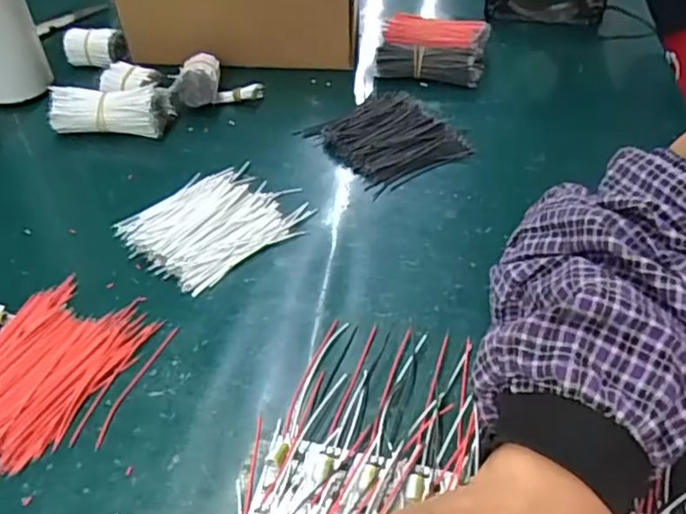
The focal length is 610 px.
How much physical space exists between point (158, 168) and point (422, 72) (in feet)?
0.836

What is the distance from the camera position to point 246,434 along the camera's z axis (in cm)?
31.9

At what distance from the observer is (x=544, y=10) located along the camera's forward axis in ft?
2.157

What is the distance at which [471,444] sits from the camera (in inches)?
12.18

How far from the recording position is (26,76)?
0.550 meters

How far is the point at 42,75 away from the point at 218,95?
0.165 meters

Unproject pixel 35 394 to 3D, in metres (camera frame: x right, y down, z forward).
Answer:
(-0.164, 0.073, 0.326)

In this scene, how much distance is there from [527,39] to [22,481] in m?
0.594

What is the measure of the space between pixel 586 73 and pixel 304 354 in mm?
492

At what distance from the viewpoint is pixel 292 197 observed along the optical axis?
1.498ft

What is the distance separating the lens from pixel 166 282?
1.301ft

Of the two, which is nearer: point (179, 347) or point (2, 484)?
point (2, 484)

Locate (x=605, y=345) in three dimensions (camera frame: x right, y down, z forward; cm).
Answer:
(11.4, 3.8, 26.7)

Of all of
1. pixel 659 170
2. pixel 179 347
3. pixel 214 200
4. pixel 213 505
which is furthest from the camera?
pixel 214 200

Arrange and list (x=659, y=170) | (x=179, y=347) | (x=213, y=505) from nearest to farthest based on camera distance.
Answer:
(x=213, y=505)
(x=659, y=170)
(x=179, y=347)

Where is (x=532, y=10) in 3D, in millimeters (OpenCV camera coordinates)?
(203, -263, 658)

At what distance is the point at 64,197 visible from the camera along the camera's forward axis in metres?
0.463

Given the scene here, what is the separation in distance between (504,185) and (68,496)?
13.79 inches

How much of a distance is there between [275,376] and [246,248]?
0.104m

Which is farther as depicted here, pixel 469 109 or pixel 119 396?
pixel 469 109

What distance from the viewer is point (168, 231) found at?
420 mm

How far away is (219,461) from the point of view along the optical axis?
0.309 metres

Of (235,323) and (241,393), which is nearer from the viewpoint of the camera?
(241,393)
